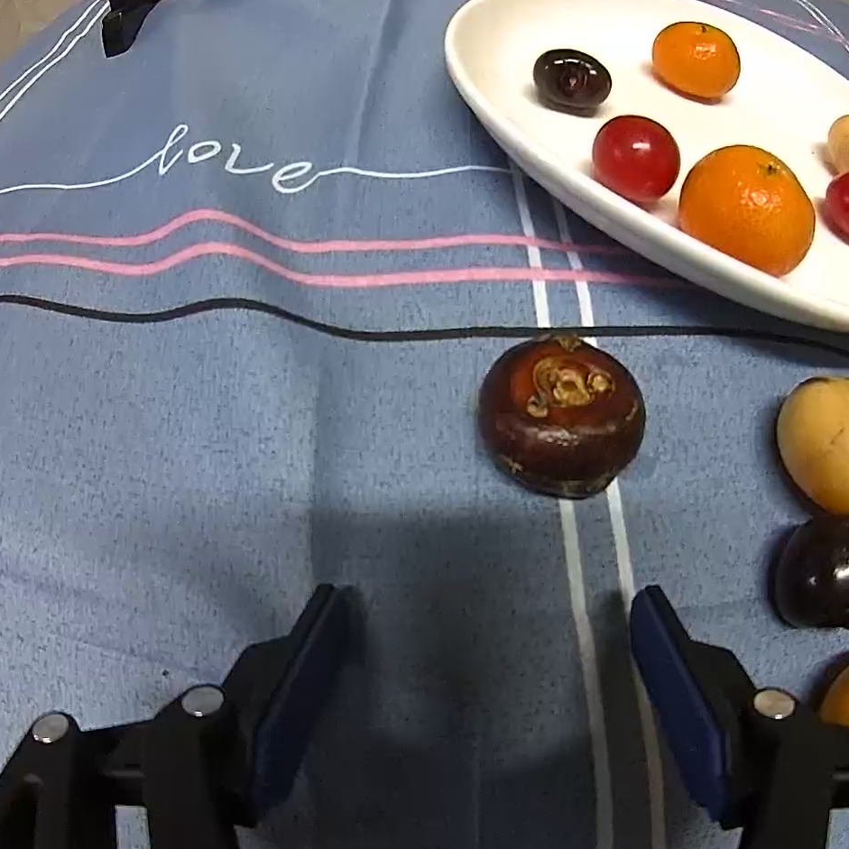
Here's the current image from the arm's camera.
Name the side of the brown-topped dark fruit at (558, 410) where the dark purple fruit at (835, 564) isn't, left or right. left
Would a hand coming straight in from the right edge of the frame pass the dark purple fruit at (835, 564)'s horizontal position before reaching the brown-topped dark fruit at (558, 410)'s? yes
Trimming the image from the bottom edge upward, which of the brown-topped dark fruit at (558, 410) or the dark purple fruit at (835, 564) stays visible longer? the brown-topped dark fruit
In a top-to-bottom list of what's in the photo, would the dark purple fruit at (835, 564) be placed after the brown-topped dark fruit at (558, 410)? yes
